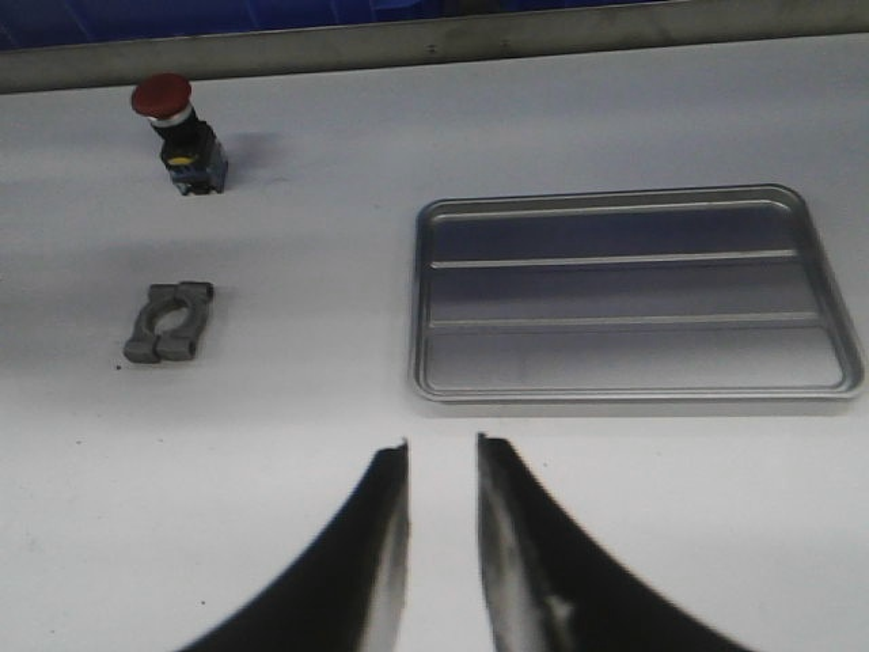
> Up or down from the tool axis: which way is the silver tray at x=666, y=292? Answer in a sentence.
For pointing at the silver tray at x=666, y=292, the required vertical shift in the gripper's frame is down.
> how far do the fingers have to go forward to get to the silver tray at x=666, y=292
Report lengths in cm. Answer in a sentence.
The silver tray at x=666, y=292 lies ahead of the gripper tips, along the gripper axis, by 27.0 cm.
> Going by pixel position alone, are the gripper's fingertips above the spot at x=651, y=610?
Yes.
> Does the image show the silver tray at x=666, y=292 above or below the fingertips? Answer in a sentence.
In the image, the silver tray at x=666, y=292 is above the fingertips.
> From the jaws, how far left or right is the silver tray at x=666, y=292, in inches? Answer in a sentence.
The sideways correction needed to align the end effector with the silver tray at x=666, y=292 is 5.2 in to the right.
